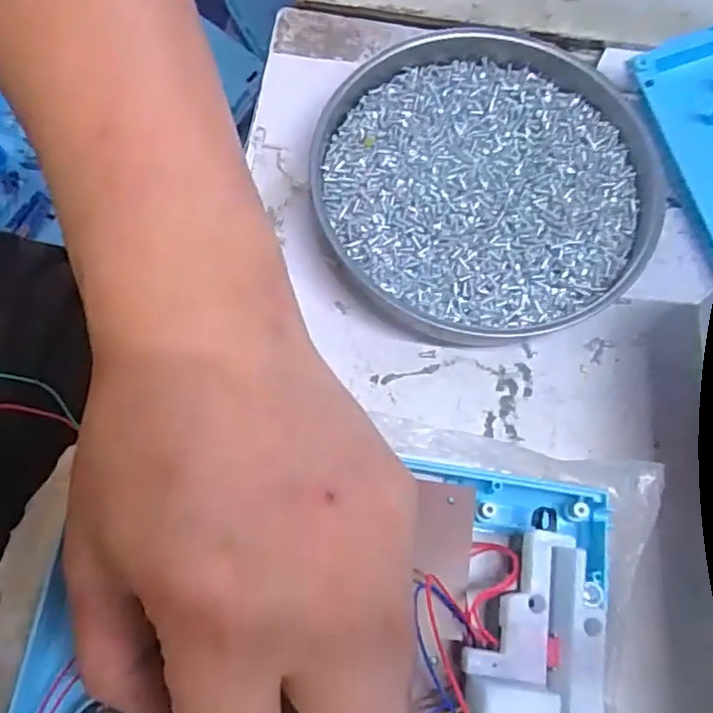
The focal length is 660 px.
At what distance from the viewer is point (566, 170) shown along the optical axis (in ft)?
0.919

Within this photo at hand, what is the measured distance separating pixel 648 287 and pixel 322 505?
0.629 feet

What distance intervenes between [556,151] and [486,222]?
45 millimetres

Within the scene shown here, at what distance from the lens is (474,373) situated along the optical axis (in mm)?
263

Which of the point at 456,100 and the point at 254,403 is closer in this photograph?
the point at 254,403

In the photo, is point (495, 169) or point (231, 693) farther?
point (495, 169)

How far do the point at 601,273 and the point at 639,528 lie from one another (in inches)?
3.99

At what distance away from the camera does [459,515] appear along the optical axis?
0.205 meters

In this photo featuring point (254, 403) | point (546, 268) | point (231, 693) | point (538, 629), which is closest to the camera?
point (231, 693)

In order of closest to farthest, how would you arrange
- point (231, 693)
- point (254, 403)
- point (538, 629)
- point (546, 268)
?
point (231, 693), point (254, 403), point (538, 629), point (546, 268)

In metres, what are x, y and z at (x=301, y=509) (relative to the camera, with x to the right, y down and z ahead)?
(-0.012, 0.034, 0.149)

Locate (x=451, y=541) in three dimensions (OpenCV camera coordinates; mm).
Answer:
(29, 56, 202)

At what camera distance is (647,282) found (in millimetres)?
278

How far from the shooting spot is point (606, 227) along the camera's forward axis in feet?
0.889

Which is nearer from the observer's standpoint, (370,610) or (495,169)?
(370,610)

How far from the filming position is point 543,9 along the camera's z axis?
0.313 metres

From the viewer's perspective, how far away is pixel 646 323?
271 mm

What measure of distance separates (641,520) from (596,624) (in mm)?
43

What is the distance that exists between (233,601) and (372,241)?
0.165m

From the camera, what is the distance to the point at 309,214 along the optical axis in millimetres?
279

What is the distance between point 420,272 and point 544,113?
0.305 ft

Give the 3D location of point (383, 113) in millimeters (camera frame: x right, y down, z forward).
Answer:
(12, -103, 281)

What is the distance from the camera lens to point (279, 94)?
0.986ft
